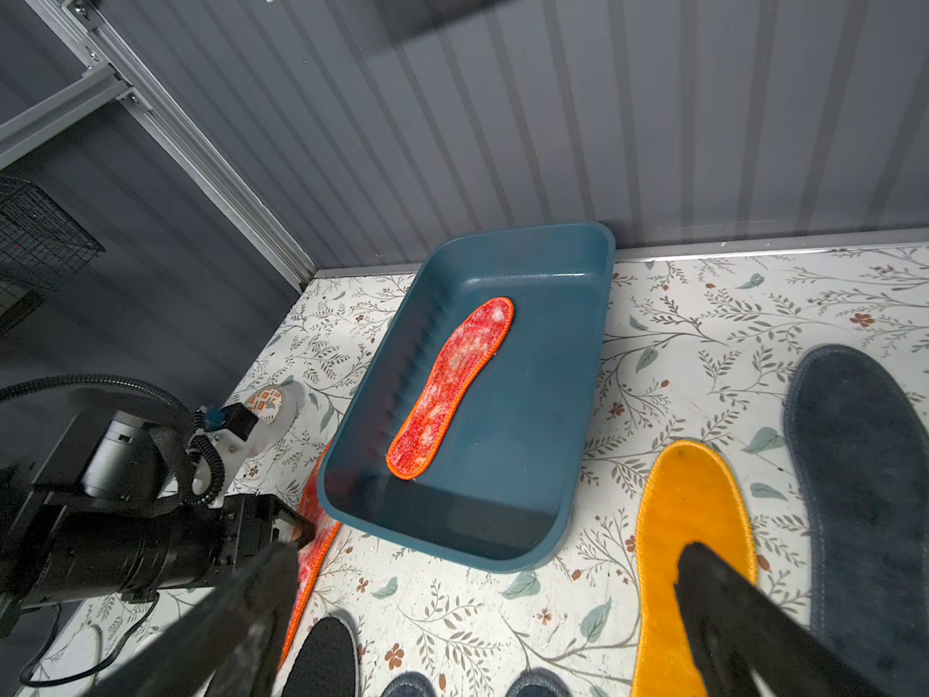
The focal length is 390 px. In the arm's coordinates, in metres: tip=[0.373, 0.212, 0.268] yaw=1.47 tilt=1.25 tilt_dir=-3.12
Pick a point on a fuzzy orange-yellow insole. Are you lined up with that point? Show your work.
Fuzzy orange-yellow insole: pixel (690, 509)
Spot straight below the gripper: (621, 680)
Error right in the image ≈ 0.075 m
Error up in the image ≈ 0.094 m
Image right, in the arm's axes = (cos(yaw), sin(yaw)) = (cos(1.47), sin(1.47)) = (0.101, 0.995)
Image up, in the arm's axes = (-sin(yaw), cos(yaw)) = (-0.995, 0.101)
Move = error right × image right + error up × image up = 0.075 × (0.101, 0.995) + 0.094 × (-0.995, 0.101) = (-0.086, 0.084) m
Target = tip + move = (0.373, 0.212) + (-0.086, 0.084) = (0.287, 0.296) m
Distance to move = √((-0.086)² + 0.084²) = 0.120 m
Lined up (within 0.02 m)? 0.120 ≥ 0.02, so no
